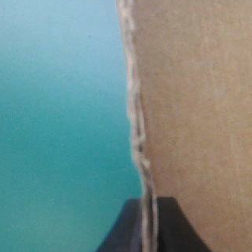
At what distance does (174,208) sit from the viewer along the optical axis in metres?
0.10

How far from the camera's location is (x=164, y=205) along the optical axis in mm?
110

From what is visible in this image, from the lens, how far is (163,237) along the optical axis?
92mm

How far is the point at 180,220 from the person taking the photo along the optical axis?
0.327 ft

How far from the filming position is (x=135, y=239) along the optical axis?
91 millimetres
